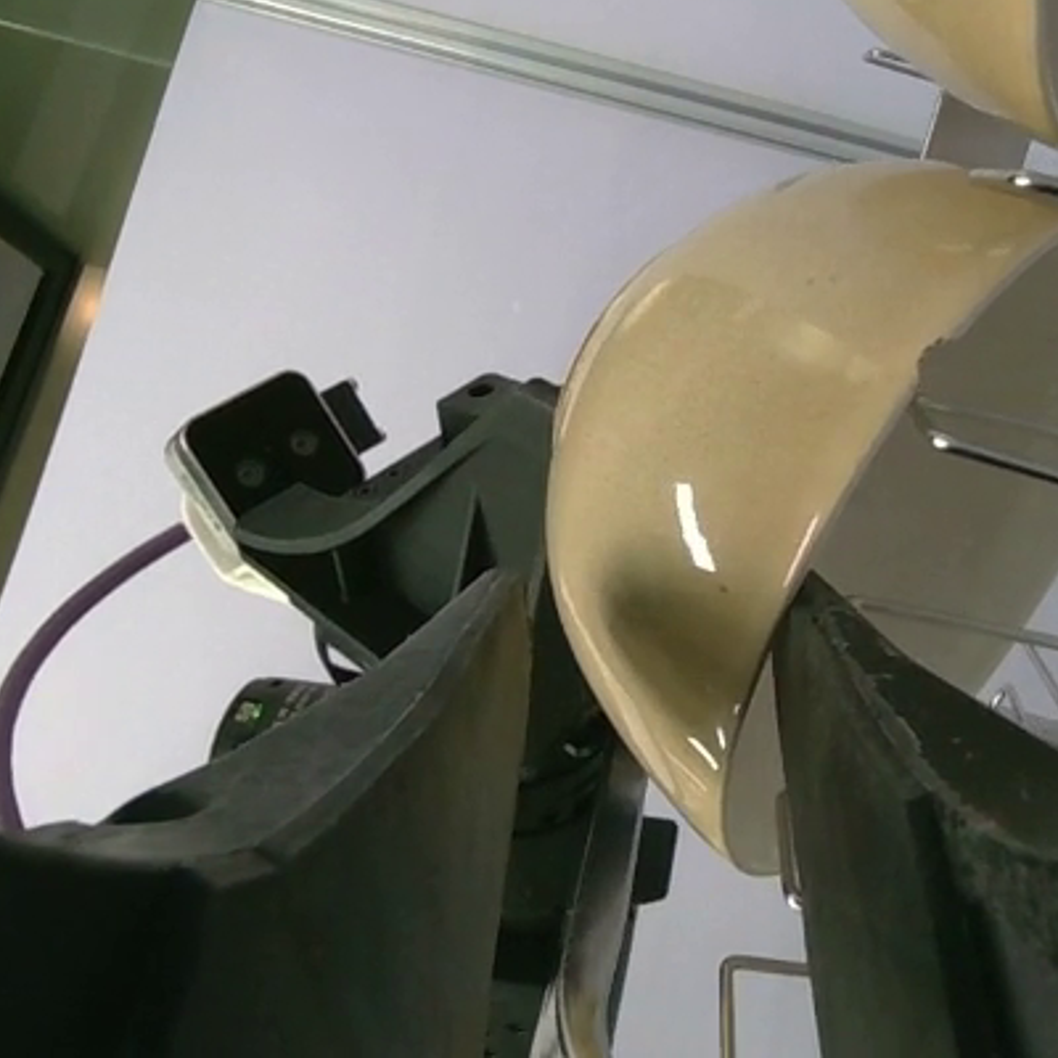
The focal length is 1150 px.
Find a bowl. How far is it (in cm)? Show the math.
Location: (882, 284)
Edges: (632, 750), (992, 192)
Apparent size = √((992 − 632)² + (750 − 192)²) = 664 px
Physical size ≈ 8.8 cm
Depth = focal length × physical size ÷ apparent size = 1150 × 8.8 ÷ 664 = 15.2 cm
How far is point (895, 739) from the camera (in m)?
0.08
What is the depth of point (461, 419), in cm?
31.4
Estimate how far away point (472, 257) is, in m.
0.98
